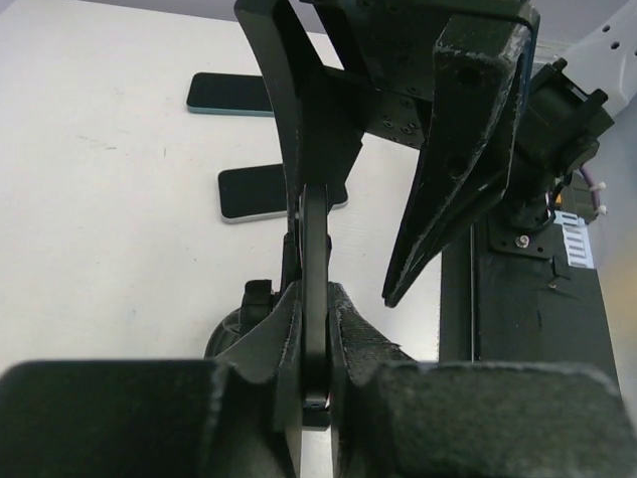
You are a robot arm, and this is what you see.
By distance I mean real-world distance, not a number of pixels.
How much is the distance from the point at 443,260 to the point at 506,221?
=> About 8.9 centimeters.
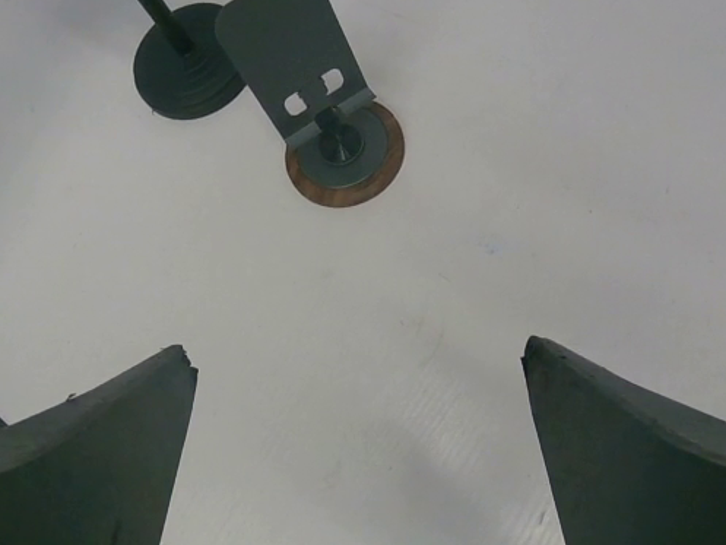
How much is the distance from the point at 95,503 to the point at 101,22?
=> About 57.1 centimeters.
